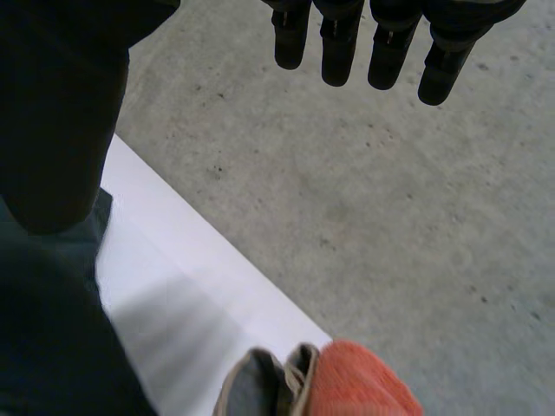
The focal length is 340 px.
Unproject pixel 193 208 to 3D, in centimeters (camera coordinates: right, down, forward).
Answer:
(-13.3, 0.5, 56.6)

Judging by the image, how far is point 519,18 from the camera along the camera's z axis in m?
0.46

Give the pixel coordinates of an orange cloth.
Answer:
[364,385]

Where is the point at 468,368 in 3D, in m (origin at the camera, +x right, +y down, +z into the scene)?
(0.295, 0.249, 0.514)

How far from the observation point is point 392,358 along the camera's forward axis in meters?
0.53

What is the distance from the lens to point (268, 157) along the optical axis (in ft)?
1.76

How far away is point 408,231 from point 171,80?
44.2 centimetres

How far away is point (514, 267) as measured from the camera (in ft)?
1.60

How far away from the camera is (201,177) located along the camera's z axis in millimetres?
560

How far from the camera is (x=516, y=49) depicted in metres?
0.46

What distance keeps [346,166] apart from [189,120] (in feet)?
0.86

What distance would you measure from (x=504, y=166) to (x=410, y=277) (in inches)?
8.11

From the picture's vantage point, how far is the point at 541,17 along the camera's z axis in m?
0.45

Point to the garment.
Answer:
(43,339)

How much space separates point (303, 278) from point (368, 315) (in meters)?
0.12

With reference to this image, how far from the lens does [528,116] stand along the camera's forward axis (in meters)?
0.47
